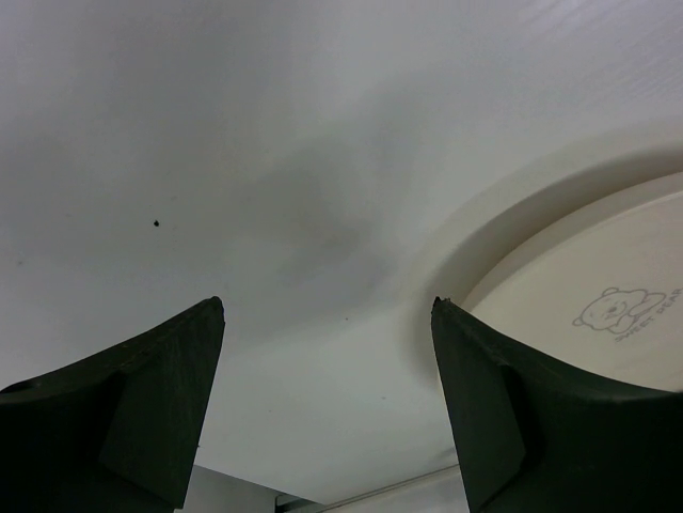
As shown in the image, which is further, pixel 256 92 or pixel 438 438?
pixel 438 438

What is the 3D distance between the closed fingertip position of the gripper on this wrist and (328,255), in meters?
0.034

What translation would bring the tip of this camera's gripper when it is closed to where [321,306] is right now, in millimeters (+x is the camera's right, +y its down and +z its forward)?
(-5, 5, 51)

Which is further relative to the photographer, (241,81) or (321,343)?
(321,343)

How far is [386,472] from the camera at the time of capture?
0.360 meters

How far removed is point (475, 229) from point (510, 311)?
0.188ft

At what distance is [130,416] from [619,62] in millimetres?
164

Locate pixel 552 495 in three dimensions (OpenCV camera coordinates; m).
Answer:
(0.034, 0.040, 0.069)

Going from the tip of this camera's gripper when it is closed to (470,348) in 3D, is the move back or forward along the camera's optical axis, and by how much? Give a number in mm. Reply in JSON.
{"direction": "back", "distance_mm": 44}

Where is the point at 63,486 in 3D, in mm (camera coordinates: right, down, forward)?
(-47, 38, 68)

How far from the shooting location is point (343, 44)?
0.120m

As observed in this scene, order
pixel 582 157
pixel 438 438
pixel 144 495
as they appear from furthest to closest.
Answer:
pixel 438 438
pixel 582 157
pixel 144 495

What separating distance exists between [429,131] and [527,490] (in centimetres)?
10.7

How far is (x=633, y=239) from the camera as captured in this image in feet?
0.577

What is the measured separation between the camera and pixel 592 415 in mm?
53

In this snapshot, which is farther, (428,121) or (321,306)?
(321,306)

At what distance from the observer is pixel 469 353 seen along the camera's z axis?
0.106 m

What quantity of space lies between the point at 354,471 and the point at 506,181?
0.967 feet

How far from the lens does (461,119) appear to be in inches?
5.43

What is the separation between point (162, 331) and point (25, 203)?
8.8 centimetres

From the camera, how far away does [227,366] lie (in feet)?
0.758

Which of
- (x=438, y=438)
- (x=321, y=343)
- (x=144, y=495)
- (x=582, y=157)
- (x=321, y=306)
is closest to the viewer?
(x=144, y=495)

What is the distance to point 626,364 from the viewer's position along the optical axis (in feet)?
0.820

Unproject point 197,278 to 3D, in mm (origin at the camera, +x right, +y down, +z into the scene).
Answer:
(-65, 9, 183)

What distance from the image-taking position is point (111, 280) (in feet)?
0.593

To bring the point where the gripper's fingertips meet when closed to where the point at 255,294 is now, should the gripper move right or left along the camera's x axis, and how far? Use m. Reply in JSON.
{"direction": "left", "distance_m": 0.034}

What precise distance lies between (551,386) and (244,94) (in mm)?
113
